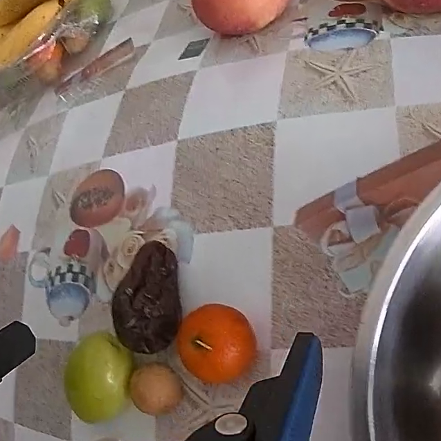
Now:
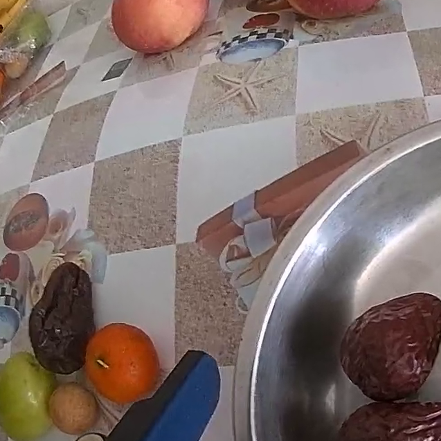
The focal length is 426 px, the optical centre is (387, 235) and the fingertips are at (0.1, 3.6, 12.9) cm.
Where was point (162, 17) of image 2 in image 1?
[249, 0]
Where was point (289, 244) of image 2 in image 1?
[408, 232]
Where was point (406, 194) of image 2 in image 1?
out of view
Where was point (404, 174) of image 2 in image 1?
out of view
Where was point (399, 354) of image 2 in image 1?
out of view
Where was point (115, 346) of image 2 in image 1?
[215, 327]
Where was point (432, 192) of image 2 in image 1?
out of view
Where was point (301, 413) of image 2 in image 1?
[409, 395]
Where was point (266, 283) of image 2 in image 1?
[387, 268]
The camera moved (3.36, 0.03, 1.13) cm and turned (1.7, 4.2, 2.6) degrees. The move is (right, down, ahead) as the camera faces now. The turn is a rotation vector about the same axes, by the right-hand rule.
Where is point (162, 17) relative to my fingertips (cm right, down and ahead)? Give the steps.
Match in image 1: (249, 0)
Lens distortion: too large to triangulate
Estimated depth ~ 22.8 cm
Right of the camera ~ -15.0 cm
Down from the camera ~ -14.5 cm
From the fingertips = (right, down, depth) - fingertips = (-15.0, -14.5, 22.8) - (0.1, 3.6, 12.9) = (-15.1, -18.1, 9.9) cm
Between the fingers? no
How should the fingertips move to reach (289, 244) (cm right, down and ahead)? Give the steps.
Match in image 1: (408, 232)
Lens distortion: small
With the camera's turn undone = (408, 232) rotated by (-1.7, -4.2, -2.6) degrees = (377, 244)
Parallax in x = 377 - 289 = 88 px
Pixels from centre = 377 - 387 = -10 px
Depth = (focal length * move right - pixels from centre * move ahead) / parallax = (426 * 3.36 - (-10) * 1.13) / 88 = (1431.36 - (-11.3)) / 88 = 1442.66 / 88 = 16.4 cm
Right of the camera = (x - centre x) * depth / focal length = (289 - 387) * 16.4 / 426 = -3.8 cm
Down from the camera = (y - centre y) * depth / focal length = (244 - 235) * 16.4 / 426 = 0.3 cm
From the fingertips = (right, down, depth) - fingertips = (-3.8, 0.3, 16.4) - (0.1, 3.6, 12.9) = (-3.9, -3.3, 3.5) cm
Between the fingers? no
